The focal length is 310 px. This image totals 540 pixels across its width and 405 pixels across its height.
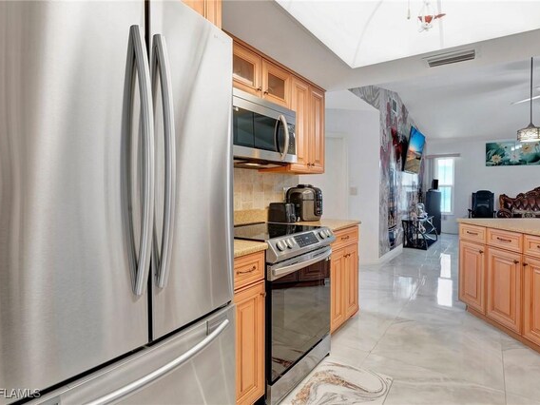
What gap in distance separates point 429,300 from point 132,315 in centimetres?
342

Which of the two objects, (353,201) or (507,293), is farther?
(353,201)

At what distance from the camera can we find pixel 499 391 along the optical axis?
6.06 ft

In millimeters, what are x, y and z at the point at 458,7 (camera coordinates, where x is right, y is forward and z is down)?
(1196, 1904, -1237)

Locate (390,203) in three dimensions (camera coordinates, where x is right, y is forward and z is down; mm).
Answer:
(2244, 5642, 27)

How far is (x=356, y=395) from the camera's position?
1849 mm

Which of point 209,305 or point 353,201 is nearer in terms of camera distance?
point 209,305

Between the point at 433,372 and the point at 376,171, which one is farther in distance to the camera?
the point at 376,171

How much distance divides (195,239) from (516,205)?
8.92 meters

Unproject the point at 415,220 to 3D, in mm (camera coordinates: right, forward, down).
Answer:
(3096, 6400, 373)

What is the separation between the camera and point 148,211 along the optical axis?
2.85 feet

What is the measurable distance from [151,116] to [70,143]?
215 mm

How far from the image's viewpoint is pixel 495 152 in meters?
8.06

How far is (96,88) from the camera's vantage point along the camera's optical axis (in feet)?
2.59

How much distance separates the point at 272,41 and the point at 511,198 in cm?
837

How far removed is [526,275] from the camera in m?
2.32

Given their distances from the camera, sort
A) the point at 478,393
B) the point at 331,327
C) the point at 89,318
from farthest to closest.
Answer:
the point at 331,327
the point at 478,393
the point at 89,318

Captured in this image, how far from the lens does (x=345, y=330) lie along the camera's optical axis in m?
2.72

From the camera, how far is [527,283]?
2.30 metres

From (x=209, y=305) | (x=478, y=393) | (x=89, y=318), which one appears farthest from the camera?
(x=478, y=393)

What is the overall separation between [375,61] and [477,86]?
3.97 meters

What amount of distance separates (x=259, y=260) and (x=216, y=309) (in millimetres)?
487

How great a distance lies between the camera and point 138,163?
871 mm
